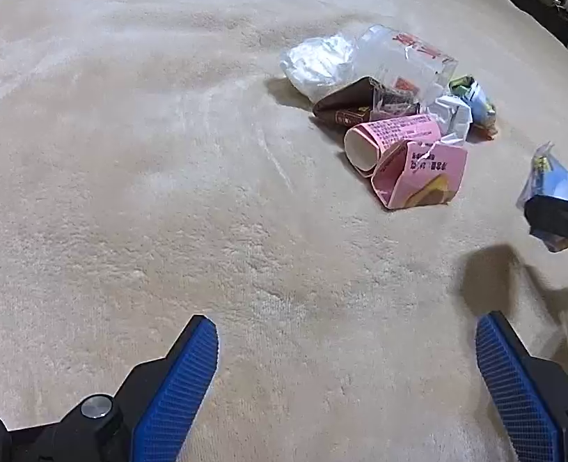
I'd like to know which is nearer the camera: the point at 491,189 or the point at 19,278.
The point at 19,278.
The point at 492,45 nearer to the lens than the point at 242,290? Reply YES or NO.
NO.
In this image, which is closer: the point at 473,423 or the point at 381,78?
The point at 473,423.
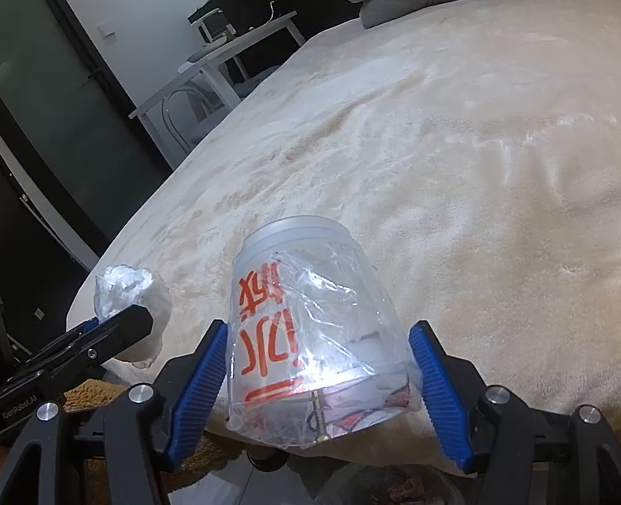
I'd like to know which is nearer the camera: the point at 74,132 or the point at 295,30.
The point at 74,132.
The point at 518,82 nearer to the lens than the point at 293,228? Reply YES or NO.
NO.
In this image, which is closer: the point at 339,137 or the point at 419,170?
The point at 419,170.
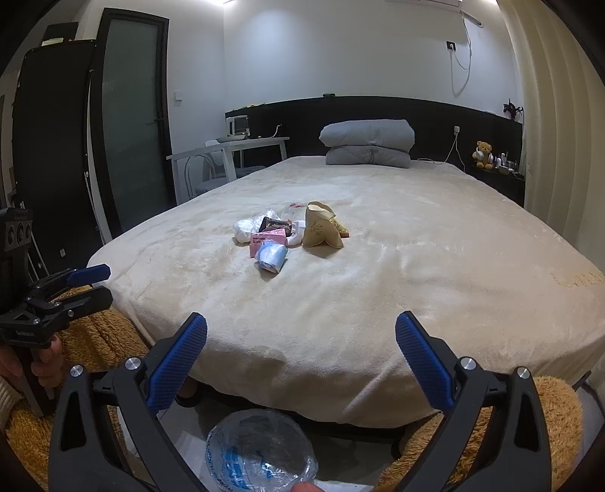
I'd like to know which is nearer the camera: the point at 219,172 or the point at 239,181.
The point at 239,181.
The point at 299,265 nearer to the lens than the point at 424,125? Reply YES or NO.
YES.
In this image, which is closer: the point at 388,178 or the point at 349,203?
The point at 349,203.
